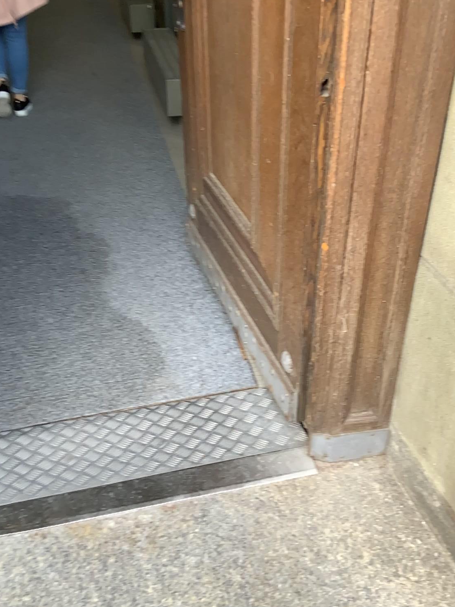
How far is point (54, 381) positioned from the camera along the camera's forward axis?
2123 millimetres

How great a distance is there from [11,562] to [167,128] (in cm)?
282

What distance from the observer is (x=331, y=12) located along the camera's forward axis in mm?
1161

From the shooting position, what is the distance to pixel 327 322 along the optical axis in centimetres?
149

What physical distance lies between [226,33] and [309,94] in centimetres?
53

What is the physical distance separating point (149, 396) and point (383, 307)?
2.83 feet

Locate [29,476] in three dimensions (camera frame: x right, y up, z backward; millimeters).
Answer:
(-530, -464, -1765)

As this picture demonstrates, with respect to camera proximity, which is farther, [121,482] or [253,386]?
[253,386]

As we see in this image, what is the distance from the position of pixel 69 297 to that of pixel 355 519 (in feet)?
4.61

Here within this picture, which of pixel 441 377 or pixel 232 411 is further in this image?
pixel 232 411

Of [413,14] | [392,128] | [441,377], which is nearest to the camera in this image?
[413,14]

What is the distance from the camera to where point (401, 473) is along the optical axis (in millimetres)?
1678

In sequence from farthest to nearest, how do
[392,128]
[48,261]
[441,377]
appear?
[48,261]
[441,377]
[392,128]

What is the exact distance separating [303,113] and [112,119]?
9.54 feet

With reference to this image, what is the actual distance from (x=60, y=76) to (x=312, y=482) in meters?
4.03

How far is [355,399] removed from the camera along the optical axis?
166cm

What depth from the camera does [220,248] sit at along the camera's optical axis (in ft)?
7.12

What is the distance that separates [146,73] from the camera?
4576 millimetres

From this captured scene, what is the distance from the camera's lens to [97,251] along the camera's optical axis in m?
2.78

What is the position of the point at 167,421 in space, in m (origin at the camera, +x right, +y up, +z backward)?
(-0.18, -0.35, -1.95)

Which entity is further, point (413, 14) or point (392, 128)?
point (392, 128)

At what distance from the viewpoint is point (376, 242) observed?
4.58 feet

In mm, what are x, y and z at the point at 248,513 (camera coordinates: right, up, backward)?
(51, -526, -1634)
